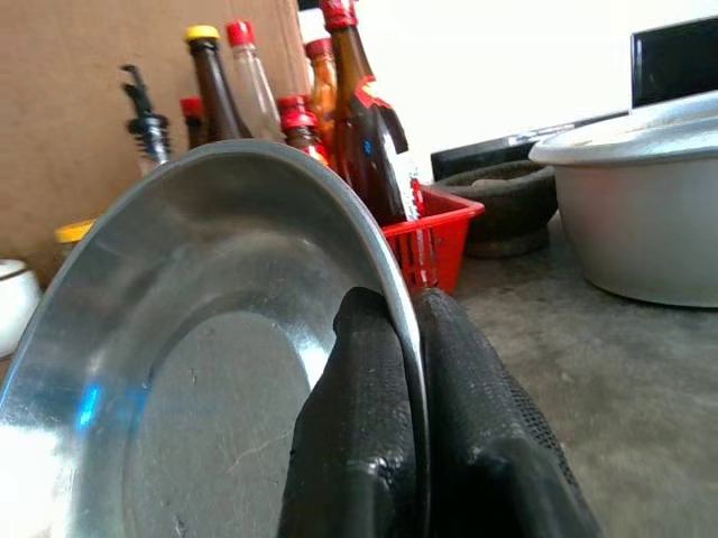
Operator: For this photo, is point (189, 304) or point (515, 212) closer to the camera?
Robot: point (189, 304)
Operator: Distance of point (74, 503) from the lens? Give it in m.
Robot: ~0.159 meters
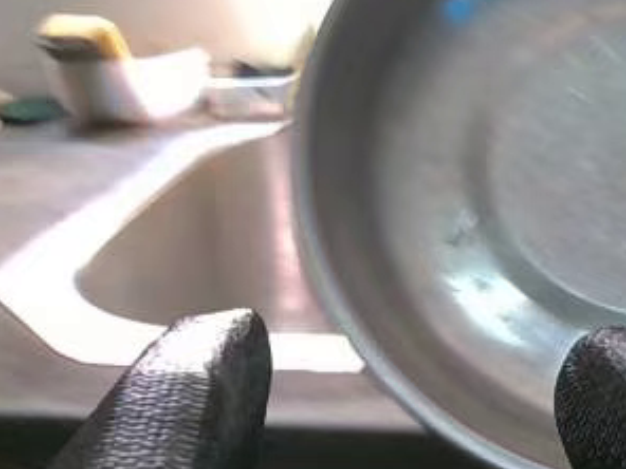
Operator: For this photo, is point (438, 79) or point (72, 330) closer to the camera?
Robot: point (438, 79)
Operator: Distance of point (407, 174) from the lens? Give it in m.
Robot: ~0.184 meters
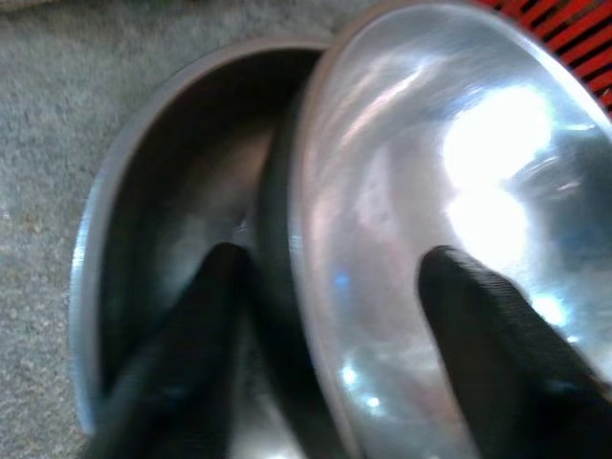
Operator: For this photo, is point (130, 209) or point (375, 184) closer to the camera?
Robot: point (130, 209)
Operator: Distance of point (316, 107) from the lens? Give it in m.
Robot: ~0.084 meters
